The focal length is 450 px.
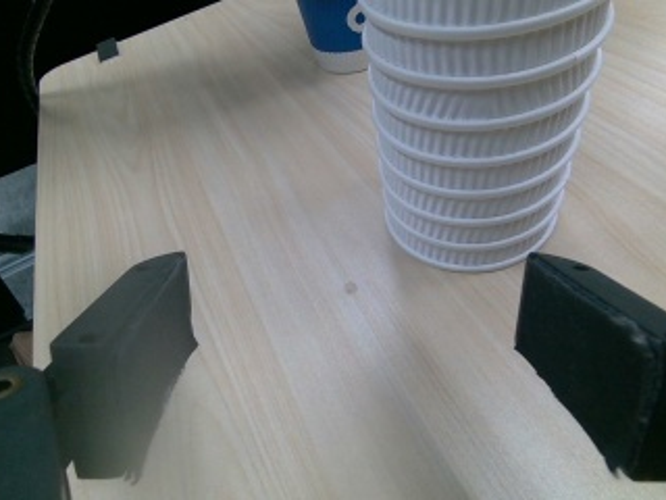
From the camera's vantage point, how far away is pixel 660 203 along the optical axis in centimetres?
20.6

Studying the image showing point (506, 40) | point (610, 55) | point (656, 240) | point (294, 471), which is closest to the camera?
point (506, 40)

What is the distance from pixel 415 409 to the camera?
16.4cm

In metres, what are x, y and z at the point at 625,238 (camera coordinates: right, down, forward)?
(0.124, -0.005, 0.197)

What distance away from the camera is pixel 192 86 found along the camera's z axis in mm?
361

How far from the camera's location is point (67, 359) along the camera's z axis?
0.063 m

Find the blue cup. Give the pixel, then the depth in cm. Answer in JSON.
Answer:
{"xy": [331, 32], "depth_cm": 30.7}

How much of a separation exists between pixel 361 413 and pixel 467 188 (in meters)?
0.090

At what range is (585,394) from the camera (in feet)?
0.266

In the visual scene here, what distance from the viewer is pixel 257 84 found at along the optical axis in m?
0.343

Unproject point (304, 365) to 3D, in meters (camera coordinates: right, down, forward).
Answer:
(-0.012, 0.047, 0.183)

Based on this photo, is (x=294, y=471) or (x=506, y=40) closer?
(x=506, y=40)

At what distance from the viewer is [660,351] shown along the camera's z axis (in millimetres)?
66

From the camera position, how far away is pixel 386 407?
0.167 m

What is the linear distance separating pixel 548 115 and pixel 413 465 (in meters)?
0.121

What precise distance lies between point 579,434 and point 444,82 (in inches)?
4.74

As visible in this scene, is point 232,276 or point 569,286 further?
point 232,276

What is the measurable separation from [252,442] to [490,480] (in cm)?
8.2
